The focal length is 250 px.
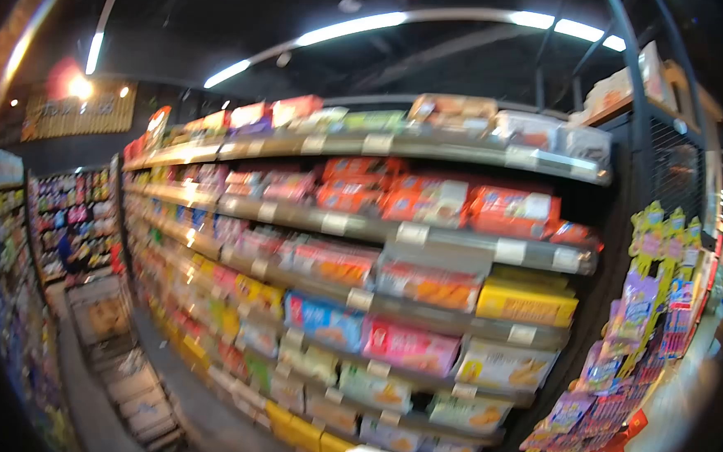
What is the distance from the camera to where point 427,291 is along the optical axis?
600mm

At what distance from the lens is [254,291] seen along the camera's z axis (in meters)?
0.896

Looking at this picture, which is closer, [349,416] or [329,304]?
[329,304]

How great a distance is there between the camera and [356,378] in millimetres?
725

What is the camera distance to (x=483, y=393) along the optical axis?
56.5 centimetres

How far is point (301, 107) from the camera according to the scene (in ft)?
5.135

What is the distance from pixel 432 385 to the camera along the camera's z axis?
0.648m

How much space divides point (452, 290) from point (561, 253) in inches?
11.09

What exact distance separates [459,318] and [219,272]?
963 millimetres

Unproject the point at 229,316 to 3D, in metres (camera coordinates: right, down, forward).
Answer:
(-0.617, 0.418, 1.016)

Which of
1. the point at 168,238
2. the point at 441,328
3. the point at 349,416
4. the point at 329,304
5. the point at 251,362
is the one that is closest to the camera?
the point at 441,328

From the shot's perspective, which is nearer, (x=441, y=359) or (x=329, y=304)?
(x=441, y=359)

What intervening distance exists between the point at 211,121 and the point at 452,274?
249.0 cm

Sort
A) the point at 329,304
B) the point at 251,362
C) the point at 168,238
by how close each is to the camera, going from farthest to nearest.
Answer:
the point at 168,238 → the point at 251,362 → the point at 329,304

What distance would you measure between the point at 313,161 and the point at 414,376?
805 mm

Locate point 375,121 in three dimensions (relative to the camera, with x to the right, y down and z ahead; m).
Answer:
(0.033, -0.262, 0.597)

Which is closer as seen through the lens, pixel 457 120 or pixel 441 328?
pixel 457 120

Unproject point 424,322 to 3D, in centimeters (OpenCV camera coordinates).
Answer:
(16.6, 25.6, 62.8)

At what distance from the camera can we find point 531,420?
1.508 feet

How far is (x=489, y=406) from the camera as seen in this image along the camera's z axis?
563 mm

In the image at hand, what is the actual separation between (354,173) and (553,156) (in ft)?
1.647

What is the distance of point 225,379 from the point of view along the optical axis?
1260 millimetres

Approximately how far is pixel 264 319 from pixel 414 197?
29.21 inches
